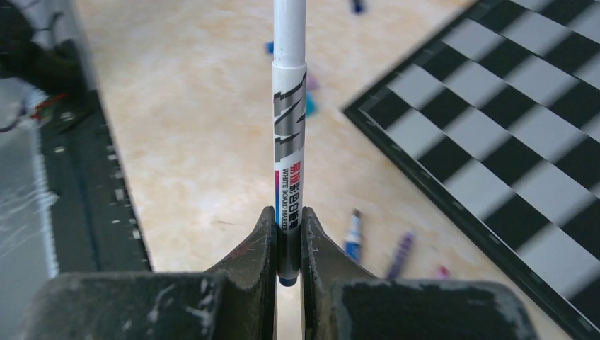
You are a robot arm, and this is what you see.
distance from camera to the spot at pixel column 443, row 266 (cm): 25.6
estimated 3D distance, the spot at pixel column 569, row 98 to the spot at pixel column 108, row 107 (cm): 55.5
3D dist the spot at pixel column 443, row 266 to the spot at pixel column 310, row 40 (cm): 29.5
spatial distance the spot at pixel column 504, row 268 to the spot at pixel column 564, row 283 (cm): 3.6
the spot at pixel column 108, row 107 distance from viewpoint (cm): 45.9
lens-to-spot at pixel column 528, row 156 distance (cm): 24.5
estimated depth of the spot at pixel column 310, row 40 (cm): 38.2
